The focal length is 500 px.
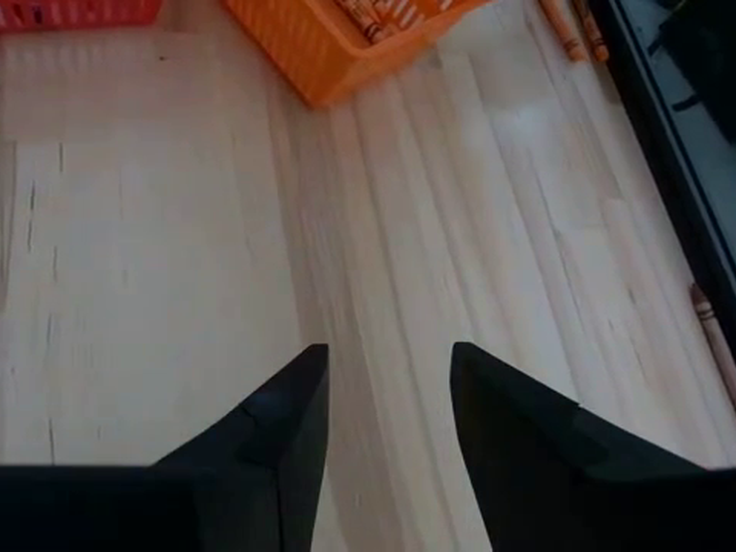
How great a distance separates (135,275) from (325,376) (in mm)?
136

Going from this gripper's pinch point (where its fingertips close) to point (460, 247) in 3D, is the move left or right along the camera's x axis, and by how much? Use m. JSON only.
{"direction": "right", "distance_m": 0.044}

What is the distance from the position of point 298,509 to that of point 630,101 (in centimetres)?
39.5

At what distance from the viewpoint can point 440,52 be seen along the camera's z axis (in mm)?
312

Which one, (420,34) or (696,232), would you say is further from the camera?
(696,232)

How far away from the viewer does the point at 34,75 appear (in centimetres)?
20.3

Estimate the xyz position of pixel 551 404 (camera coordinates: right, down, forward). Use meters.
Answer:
(0.028, 0.019, 0.076)

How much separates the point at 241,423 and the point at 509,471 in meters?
0.04

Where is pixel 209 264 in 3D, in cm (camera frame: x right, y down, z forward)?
(-6.8, -0.5, 20.7)

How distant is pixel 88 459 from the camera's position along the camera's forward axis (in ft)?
0.55

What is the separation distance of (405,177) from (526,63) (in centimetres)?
15.0

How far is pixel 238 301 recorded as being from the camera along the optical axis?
0.680ft

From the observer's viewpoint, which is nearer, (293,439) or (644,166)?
(293,439)

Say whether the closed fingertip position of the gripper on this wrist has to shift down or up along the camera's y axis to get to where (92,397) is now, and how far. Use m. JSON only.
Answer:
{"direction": "down", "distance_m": 0.025}

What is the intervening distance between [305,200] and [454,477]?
5.68 inches

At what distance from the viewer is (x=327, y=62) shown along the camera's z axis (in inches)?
8.90

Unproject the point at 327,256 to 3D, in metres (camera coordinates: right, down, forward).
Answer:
(-0.019, -0.009, 0.231)

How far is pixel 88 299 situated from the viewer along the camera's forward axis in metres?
0.18

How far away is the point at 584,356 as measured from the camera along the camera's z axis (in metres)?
0.28

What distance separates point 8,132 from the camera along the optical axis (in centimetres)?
19.2

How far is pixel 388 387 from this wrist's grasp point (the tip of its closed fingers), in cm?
11.6

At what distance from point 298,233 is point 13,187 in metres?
0.12

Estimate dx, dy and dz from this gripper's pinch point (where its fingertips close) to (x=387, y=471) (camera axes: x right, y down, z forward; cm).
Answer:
(0.2, 6.4, 9.9)

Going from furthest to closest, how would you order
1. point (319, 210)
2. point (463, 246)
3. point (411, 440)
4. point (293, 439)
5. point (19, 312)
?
point (463, 246), point (319, 210), point (411, 440), point (19, 312), point (293, 439)

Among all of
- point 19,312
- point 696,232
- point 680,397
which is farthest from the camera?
point 696,232

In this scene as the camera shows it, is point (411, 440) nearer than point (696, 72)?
Yes

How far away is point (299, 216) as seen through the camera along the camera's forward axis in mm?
233
